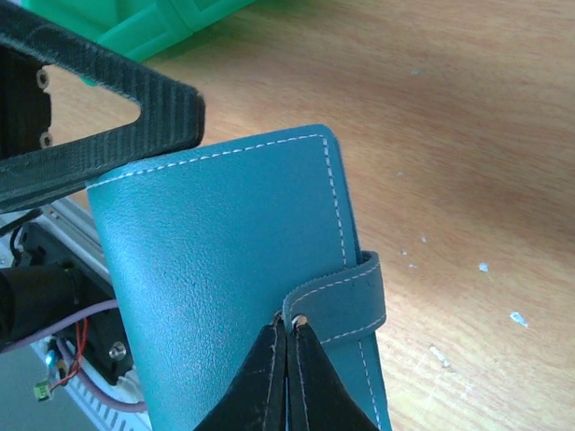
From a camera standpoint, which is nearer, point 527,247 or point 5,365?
point 527,247

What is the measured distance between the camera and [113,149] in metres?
0.097

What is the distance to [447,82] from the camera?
20.7 cm

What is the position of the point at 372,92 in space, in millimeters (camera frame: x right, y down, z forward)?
(53, -76, 227)

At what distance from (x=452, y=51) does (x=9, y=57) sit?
0.679 feet

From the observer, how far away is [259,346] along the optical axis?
77mm

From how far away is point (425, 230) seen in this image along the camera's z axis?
0.691 feet

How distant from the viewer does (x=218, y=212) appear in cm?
9.3

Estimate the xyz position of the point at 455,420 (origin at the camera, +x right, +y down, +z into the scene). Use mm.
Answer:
(92, 112, 200)

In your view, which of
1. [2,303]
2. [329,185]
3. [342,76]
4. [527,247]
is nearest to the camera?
[329,185]

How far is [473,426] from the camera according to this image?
196 mm

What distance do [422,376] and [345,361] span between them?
5.32 inches

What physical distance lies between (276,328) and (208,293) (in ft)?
0.068

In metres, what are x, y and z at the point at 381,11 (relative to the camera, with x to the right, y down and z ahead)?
(0.058, -0.127, 0.226)

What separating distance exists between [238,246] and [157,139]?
0.037 m

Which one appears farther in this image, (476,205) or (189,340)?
(476,205)

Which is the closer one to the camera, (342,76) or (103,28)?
(342,76)

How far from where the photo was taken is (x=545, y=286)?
0.183 m

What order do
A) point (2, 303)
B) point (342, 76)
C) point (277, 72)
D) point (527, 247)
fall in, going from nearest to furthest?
point (527, 247) < point (342, 76) < point (277, 72) < point (2, 303)

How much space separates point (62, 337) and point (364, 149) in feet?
1.050

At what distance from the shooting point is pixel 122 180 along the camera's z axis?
9.3cm

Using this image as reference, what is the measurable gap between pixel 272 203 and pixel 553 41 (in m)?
0.186

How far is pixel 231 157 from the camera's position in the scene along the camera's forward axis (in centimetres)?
9.2
